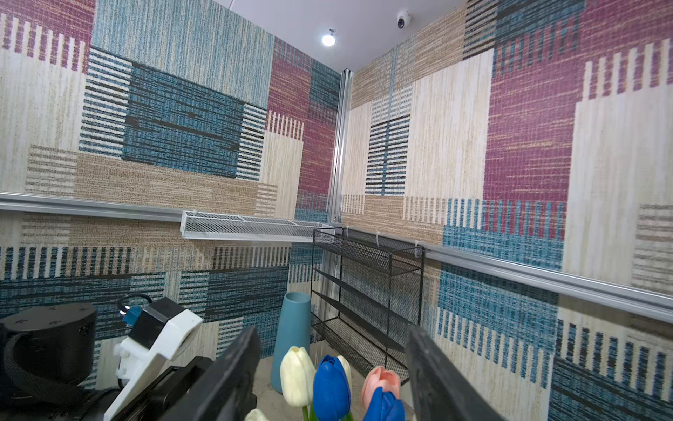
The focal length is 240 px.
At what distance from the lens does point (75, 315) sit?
9.32 inches

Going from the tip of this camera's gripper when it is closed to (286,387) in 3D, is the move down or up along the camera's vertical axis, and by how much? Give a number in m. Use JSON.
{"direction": "down", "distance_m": 0.103}

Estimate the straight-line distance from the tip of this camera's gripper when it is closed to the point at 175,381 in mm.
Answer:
255

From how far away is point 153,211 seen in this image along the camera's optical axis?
57.5cm

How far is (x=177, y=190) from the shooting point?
623mm

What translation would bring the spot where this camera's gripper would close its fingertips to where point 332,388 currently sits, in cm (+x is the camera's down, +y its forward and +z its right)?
(8.9, 10.2, -0.1)

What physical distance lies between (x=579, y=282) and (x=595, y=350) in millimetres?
118

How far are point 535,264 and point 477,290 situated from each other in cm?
12.2

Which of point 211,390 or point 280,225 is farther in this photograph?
point 280,225

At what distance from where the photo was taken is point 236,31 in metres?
0.674

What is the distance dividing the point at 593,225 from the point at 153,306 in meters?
0.615

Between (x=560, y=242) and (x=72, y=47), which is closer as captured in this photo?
(x=560, y=242)

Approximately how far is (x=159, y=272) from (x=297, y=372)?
0.572m

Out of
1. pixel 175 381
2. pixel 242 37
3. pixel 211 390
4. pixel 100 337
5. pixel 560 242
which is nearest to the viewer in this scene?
pixel 211 390

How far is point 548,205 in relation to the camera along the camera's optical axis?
426 millimetres

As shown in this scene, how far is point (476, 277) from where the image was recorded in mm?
520

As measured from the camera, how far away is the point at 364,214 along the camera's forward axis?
0.800m

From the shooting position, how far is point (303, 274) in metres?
0.870

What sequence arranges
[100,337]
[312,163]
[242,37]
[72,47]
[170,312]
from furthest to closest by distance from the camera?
[312,163] > [242,37] > [100,337] > [72,47] > [170,312]

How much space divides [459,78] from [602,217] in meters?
0.375

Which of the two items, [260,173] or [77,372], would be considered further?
[260,173]

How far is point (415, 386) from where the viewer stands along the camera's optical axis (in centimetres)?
8.8

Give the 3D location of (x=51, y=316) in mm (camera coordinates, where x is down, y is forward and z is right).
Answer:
(98, 231, -275)

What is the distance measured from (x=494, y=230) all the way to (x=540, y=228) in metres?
0.074

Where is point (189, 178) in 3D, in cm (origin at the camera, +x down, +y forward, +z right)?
(-7.5, 63.7, -38.4)

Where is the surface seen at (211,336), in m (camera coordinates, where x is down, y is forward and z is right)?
(0.353, 0.697, -0.357)

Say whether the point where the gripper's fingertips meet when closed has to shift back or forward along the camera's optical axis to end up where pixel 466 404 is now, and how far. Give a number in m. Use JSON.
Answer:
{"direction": "back", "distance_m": 0.035}
